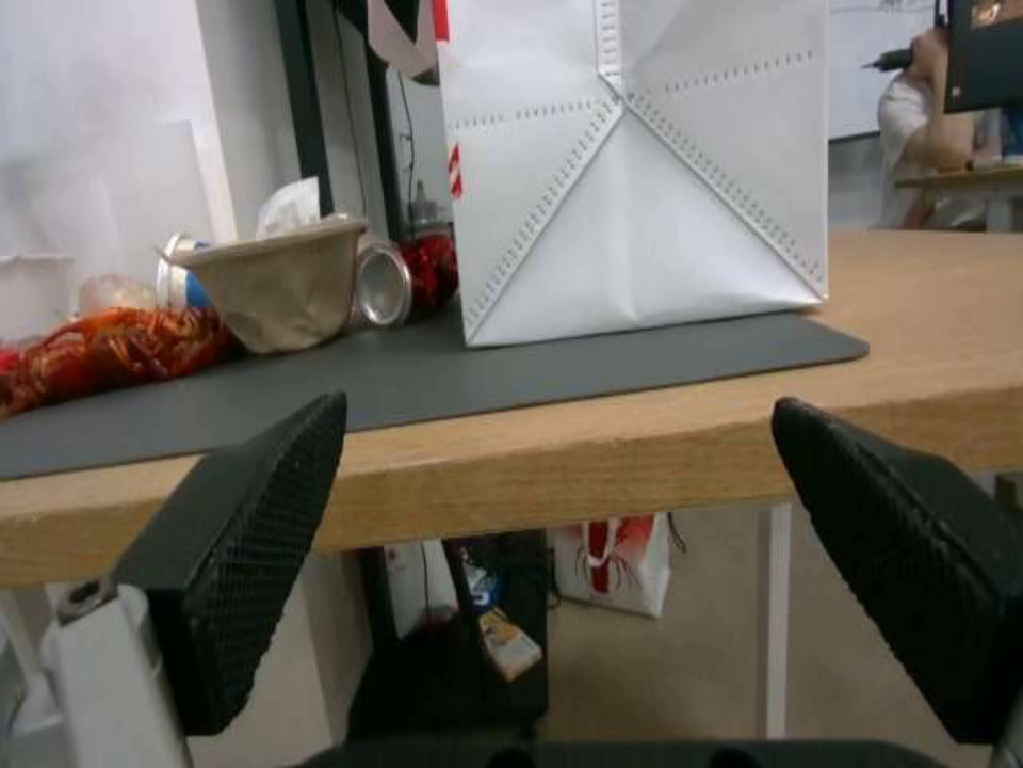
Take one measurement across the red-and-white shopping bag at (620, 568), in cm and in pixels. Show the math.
True size ≈ 30.1 cm
Opposite edges: (556, 574), (668, 564)
Size in pixels = √((668 - 556)² + (574 - 564)²) = 112 px
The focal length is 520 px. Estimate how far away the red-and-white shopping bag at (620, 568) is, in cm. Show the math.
Depth = focal length · true size / size in pixels = 520 · 30.1 / 112 = 139.8 cm
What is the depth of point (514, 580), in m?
1.399
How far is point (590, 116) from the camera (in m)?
0.276
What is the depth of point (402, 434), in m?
0.193
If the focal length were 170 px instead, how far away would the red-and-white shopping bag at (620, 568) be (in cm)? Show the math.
Depth = focal length · true size / size in pixels = 170 · 30.1 / 112 = 45.7 cm
